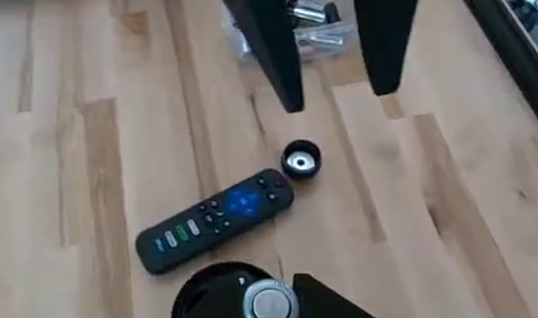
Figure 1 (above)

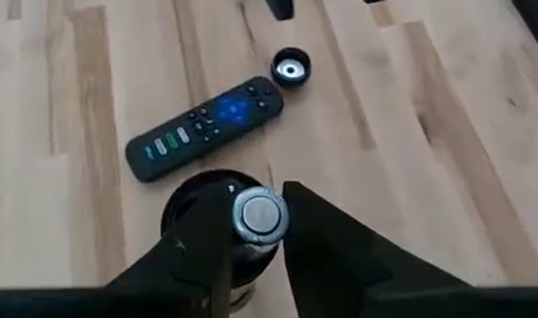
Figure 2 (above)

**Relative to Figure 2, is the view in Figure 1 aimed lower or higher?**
higher

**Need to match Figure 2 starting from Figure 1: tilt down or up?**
down

